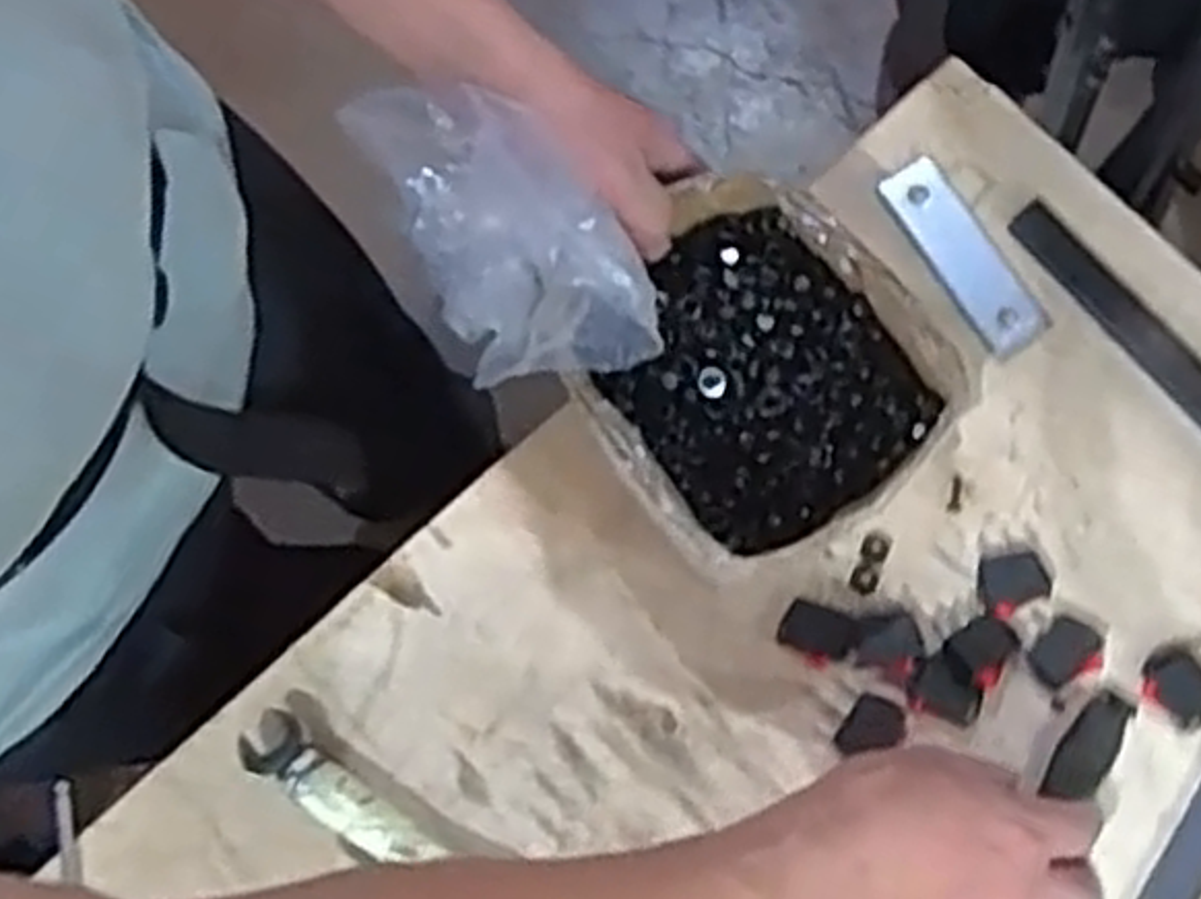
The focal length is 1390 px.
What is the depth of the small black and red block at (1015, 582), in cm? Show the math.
Opposite edges: (976, 583), (1053, 583)
Real span ~ 3.5 cm
Span in the image = 1053 - 976 = 77 px
Depth = focal length * real span / span in the image = 1390 * 3.5 / 77 = 63.2 cm
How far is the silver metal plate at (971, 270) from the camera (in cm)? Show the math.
Opposite edges: (898, 170), (1027, 347)
Real span ~ 10.7 cm
Span in the image = sqrt((1027 - 898)**2 + (347 - 170)**2) = 219 px
Depth = focal length * real span / span in the image = 1390 * 10.7 / 219 = 67.9 cm
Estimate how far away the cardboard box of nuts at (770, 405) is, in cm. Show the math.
Opposite edges: (671, 191), (917, 470)
Real span ~ 16.3 cm
Span in the image = sqrt((917 - 671)**2 + (470 - 191)**2) = 372 px
Depth = focal length * real span / span in the image = 1390 * 16.3 / 372 = 60.9 cm
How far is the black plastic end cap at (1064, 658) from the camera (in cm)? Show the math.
Opposite edges: (1092, 623), (1039, 685)
Real span ~ 3.6 cm
Span in the image = sqrt((1092 - 1039)**2 + (685 - 623)**2) = 82 px
Depth = focal length * real span / span in the image = 1390 * 3.6 / 82 = 61.0 cm
